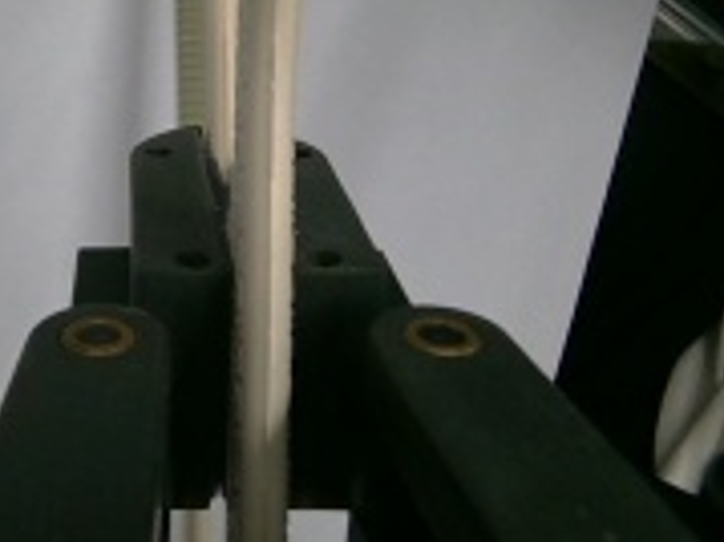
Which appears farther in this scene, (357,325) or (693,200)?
(693,200)

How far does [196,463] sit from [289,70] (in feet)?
0.128

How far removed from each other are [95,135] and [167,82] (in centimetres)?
2.1

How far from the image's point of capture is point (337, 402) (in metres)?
0.088

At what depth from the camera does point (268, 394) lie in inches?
3.16

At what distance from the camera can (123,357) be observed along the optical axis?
74 millimetres

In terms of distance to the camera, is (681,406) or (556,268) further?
(681,406)

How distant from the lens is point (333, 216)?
9.8 cm

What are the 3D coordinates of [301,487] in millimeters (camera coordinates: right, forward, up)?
(-6, 89, -21)

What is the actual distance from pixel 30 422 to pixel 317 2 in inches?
6.40

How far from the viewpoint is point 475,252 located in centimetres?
21.1

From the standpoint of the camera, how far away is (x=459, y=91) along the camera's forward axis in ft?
0.729

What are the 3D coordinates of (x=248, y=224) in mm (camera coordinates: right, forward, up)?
(-11, 81, 4)

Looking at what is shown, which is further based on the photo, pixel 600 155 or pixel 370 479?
pixel 600 155

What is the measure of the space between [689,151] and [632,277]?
55 mm

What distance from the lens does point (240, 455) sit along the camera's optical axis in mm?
80

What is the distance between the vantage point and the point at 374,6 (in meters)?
0.216
